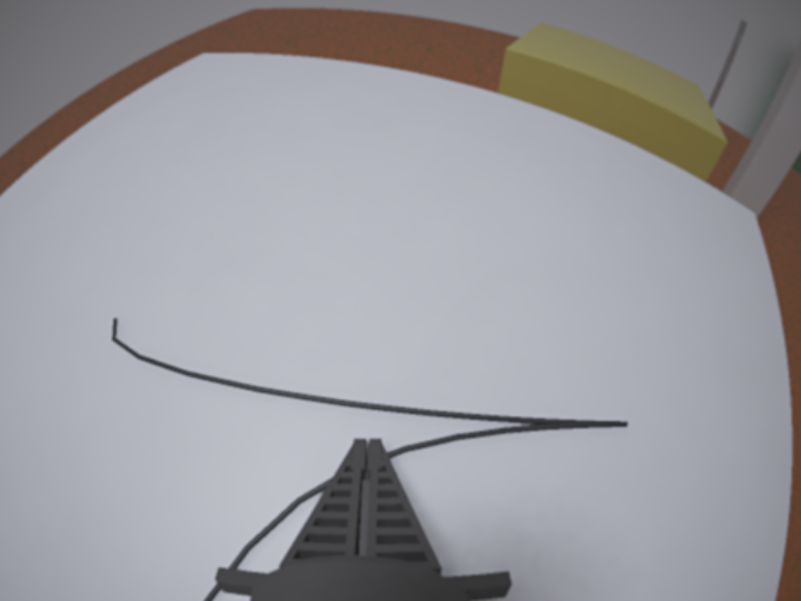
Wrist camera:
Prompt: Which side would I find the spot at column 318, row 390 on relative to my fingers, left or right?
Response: left

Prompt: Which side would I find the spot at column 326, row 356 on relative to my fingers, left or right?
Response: left

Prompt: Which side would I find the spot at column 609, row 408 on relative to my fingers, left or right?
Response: right

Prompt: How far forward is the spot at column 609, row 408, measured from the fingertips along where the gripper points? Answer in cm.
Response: 1.8cm

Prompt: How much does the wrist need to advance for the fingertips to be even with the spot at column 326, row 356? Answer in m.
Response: 0.045m

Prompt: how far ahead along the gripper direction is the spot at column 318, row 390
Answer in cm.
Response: 2.8cm

